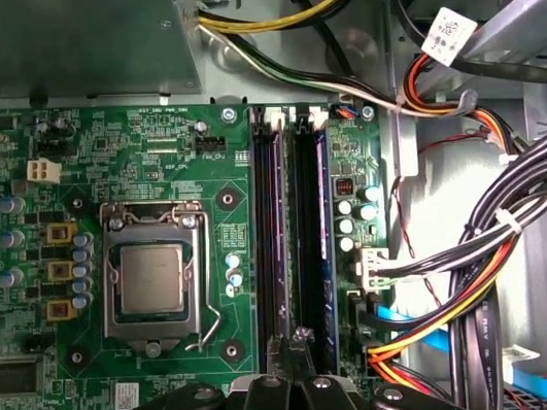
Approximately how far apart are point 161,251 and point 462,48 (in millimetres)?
156

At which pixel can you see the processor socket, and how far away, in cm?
[154,276], 19.7 cm

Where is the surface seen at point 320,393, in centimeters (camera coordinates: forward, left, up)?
(9.9, -1.1, -4.5)

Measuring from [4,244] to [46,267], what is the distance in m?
0.022

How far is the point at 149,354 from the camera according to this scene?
0.646 ft

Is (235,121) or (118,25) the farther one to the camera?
(235,121)

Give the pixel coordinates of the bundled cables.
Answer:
(491, 283)

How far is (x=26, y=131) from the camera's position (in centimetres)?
20.3

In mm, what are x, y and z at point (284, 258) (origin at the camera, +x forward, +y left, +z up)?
(203, -6, -26)

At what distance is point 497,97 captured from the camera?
8.47 inches

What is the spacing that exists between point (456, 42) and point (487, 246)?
7.8 cm

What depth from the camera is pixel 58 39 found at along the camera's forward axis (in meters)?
0.151

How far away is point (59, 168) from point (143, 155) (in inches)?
1.67

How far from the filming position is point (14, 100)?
213 millimetres

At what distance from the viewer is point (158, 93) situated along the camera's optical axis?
0.702ft

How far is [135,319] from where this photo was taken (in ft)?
0.645

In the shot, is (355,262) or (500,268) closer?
(500,268)

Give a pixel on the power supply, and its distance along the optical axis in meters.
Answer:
[49,14], 0.134 meters

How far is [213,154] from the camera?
209 mm
